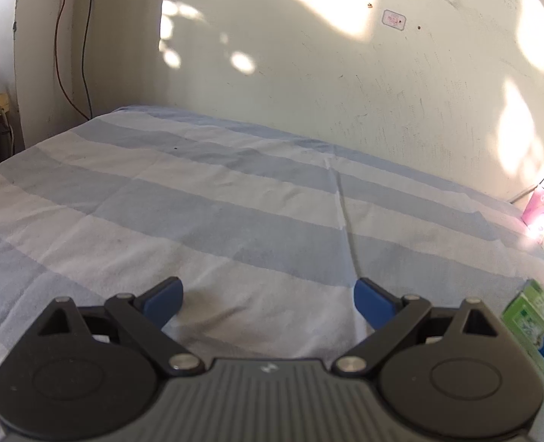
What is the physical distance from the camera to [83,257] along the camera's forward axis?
0.156 metres

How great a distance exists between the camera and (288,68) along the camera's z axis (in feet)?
1.232

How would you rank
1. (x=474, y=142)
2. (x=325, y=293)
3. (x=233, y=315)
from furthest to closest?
(x=474, y=142) > (x=325, y=293) > (x=233, y=315)

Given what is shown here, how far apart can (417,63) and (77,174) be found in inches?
17.95

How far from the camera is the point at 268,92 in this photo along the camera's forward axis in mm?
401

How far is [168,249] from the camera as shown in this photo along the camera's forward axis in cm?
17.8

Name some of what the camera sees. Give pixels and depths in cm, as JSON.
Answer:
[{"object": "cream wall", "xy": [311, 65], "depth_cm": 36.7}]

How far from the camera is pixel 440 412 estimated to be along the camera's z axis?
4.0cm

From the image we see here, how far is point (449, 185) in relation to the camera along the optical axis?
1.266ft

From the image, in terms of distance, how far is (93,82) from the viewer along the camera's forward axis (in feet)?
1.390

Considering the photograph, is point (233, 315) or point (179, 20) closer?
point (233, 315)

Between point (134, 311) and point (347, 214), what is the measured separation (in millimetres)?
205

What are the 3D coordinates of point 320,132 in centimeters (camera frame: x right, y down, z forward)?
(7.5, -13.7, 42.2)

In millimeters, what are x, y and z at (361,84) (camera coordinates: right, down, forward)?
(133, -199, 368)

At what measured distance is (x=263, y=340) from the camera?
13.7cm

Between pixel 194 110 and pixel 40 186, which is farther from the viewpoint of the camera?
pixel 194 110

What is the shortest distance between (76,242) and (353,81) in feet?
1.291

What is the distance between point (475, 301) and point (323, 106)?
0.376m
